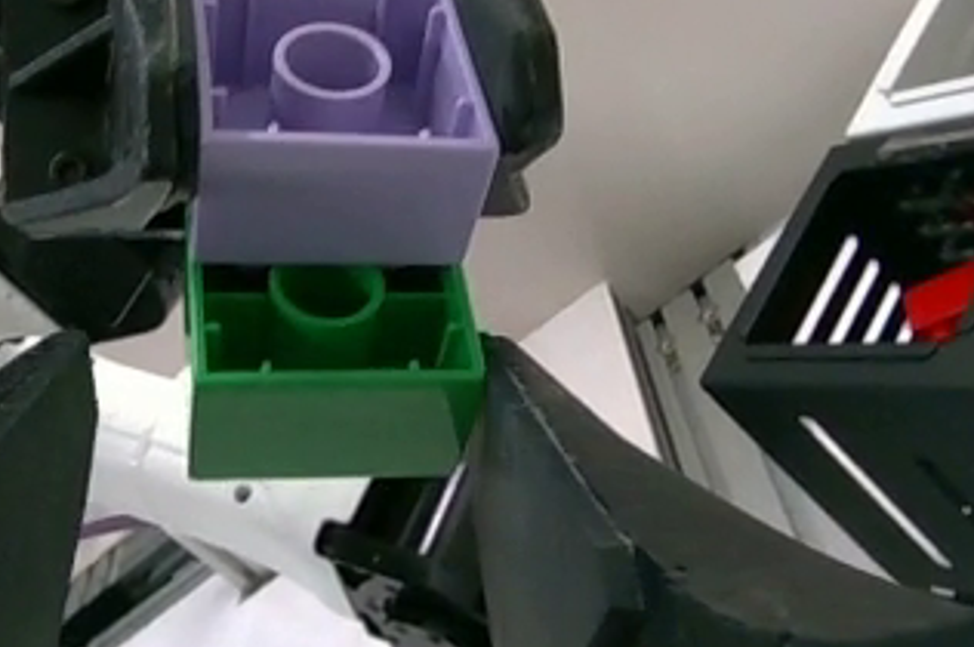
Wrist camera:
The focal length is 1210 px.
**Question:** Is a small rightward camera yaw a good way to centre the green brick @ [334, 371]?
**Answer:** no

**Question:** Which is nearer to bumping into the top border of the picture: the lilac brick @ [346, 134] or the green brick @ [334, 371]?
**Answer:** the lilac brick

